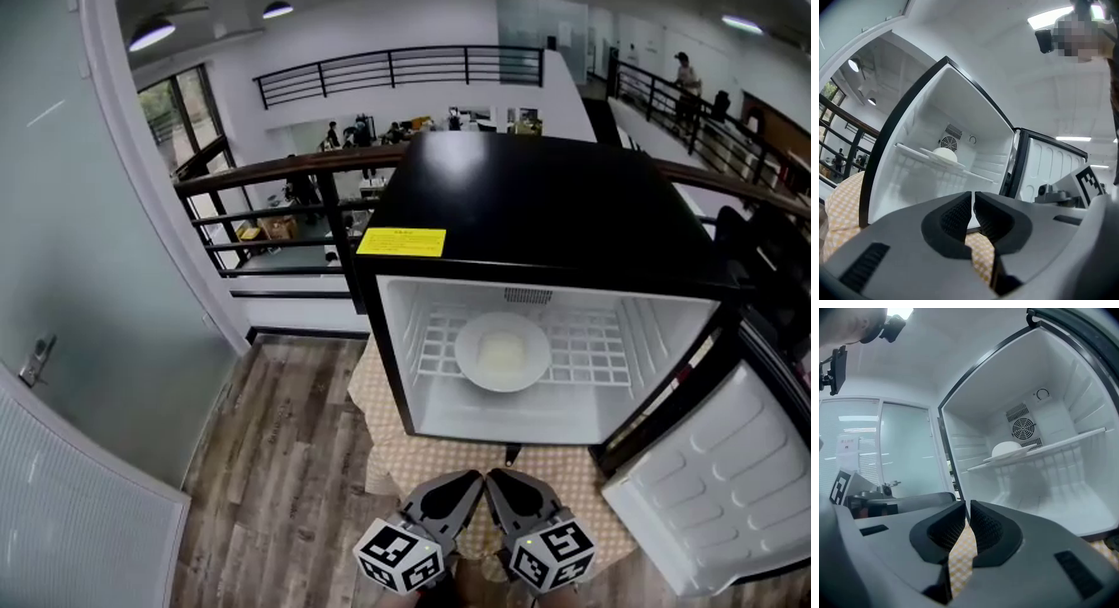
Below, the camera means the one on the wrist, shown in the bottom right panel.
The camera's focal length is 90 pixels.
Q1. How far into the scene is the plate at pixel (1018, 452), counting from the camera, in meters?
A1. ~0.174m

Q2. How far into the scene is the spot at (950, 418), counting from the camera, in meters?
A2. ~0.293m

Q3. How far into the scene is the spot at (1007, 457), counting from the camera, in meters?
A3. ~0.196m

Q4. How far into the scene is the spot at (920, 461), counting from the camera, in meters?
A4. ~1.269m

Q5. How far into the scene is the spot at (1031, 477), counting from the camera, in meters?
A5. ~0.296m

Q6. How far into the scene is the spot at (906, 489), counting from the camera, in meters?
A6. ~1.018m

